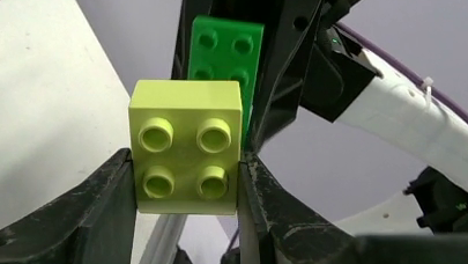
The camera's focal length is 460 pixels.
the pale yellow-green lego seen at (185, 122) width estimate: 3.1 centimeters
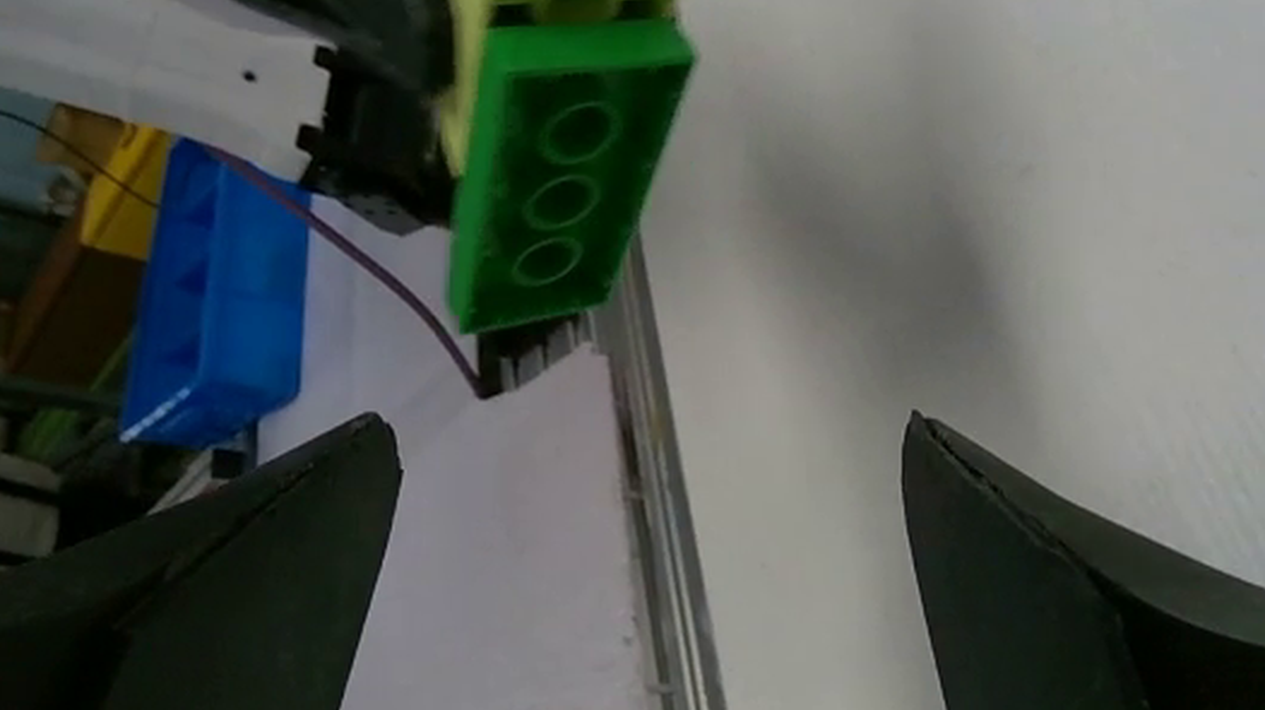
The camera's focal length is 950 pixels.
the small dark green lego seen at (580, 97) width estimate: 3.0 centimeters
